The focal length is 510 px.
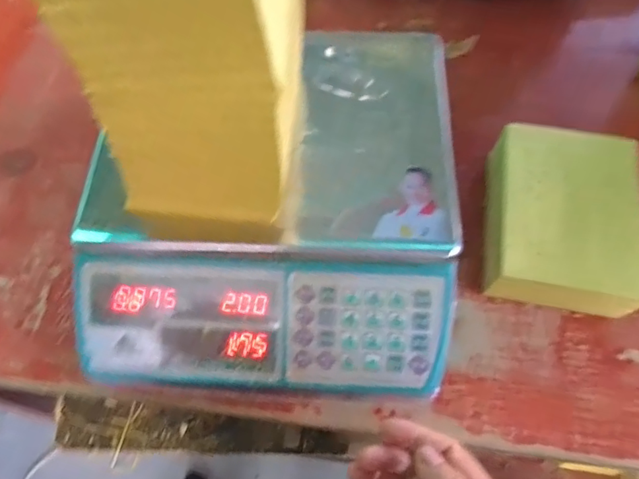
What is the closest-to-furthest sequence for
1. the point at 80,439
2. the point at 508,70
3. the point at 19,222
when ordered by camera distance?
the point at 19,222 → the point at 508,70 → the point at 80,439

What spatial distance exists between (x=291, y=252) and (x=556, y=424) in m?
0.258

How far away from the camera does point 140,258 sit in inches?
15.38

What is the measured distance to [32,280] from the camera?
0.474 meters

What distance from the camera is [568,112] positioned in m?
0.570

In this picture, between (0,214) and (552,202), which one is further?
(0,214)

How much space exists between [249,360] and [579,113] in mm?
448

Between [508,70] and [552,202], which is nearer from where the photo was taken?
[552,202]

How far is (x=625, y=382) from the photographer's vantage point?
1.442 ft

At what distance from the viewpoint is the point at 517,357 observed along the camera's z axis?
44.6cm

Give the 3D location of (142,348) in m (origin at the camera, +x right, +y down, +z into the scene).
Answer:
(-0.142, 0.087, 0.399)

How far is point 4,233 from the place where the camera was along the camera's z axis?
501 millimetres

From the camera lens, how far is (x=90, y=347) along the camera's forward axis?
1.327ft

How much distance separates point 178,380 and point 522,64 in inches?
20.39

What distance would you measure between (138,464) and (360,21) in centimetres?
109.9

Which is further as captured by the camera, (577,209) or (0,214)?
(0,214)

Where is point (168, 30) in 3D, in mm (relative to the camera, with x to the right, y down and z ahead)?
(-81, -111, 265)

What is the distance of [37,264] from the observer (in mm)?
481

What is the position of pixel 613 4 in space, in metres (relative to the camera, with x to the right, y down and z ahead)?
(0.368, -0.295, 0.653)

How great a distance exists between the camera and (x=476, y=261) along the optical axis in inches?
19.29

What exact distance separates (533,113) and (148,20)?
45.3 centimetres

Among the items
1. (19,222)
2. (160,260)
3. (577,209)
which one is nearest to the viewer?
(160,260)

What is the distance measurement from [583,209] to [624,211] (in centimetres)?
3.3
